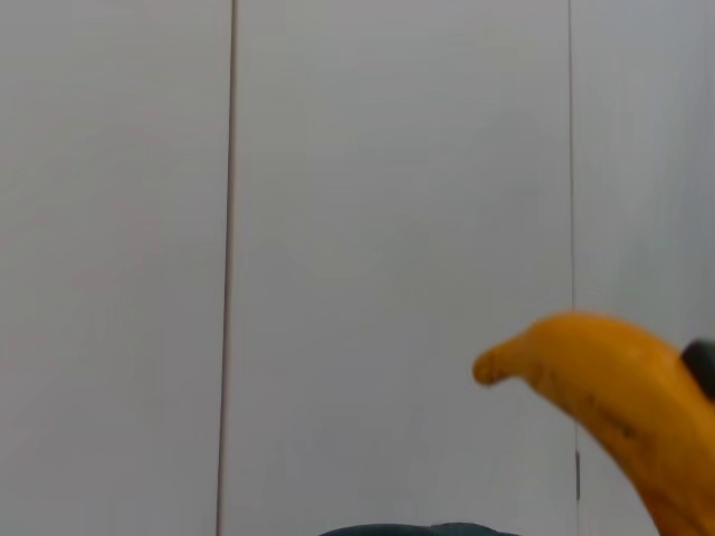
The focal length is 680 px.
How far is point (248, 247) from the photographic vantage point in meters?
0.389

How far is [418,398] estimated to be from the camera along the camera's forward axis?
482 millimetres

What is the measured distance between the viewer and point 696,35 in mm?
885

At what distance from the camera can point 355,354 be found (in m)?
0.442

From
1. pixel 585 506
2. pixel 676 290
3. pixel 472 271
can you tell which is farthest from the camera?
pixel 676 290

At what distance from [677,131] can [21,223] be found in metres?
0.760

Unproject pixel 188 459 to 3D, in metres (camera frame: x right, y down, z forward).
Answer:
(-0.084, 0.098, 0.355)

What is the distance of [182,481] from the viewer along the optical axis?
1.155 ft

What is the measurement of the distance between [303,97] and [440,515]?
306 millimetres

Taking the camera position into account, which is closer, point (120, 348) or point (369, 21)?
point (120, 348)

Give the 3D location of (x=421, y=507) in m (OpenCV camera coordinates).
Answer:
(0.050, 0.165, 0.479)

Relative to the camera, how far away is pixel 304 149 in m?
0.421

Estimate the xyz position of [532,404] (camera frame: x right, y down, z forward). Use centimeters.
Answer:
(15.5, 11.3, 58.0)

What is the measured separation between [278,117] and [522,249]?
10.60 inches

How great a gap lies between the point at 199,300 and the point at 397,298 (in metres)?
0.156

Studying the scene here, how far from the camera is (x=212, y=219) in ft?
1.222

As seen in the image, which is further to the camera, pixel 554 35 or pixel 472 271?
pixel 554 35

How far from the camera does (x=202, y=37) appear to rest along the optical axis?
0.375m

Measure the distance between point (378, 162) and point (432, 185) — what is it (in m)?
0.059

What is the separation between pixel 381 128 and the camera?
0.470 m

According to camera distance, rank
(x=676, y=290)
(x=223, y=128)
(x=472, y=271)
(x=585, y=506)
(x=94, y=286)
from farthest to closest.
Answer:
(x=676, y=290) → (x=585, y=506) → (x=472, y=271) → (x=223, y=128) → (x=94, y=286)

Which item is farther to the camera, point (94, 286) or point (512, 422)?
point (512, 422)

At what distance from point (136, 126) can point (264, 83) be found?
8.9 centimetres
